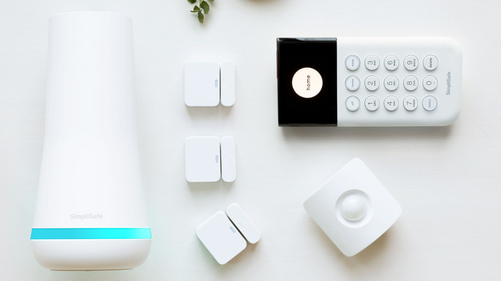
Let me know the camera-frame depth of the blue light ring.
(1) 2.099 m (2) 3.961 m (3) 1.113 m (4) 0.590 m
(4)
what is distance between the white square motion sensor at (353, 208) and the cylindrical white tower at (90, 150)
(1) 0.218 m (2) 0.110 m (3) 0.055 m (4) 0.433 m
(1)
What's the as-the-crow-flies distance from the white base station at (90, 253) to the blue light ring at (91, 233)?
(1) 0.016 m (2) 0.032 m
(1)
